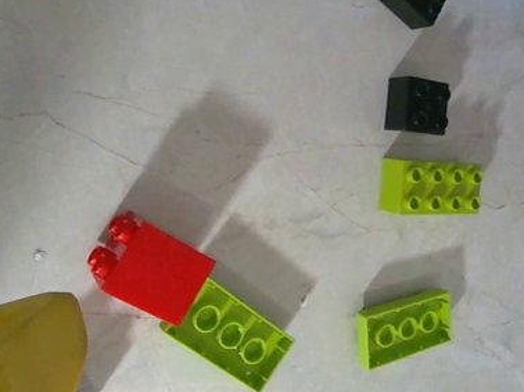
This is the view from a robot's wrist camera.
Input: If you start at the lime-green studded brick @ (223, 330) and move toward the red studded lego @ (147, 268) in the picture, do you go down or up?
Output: up
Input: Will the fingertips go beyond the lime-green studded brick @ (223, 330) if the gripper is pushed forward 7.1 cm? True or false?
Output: False
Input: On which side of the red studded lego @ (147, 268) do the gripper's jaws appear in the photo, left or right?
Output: right
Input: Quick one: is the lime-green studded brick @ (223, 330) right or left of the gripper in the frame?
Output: left
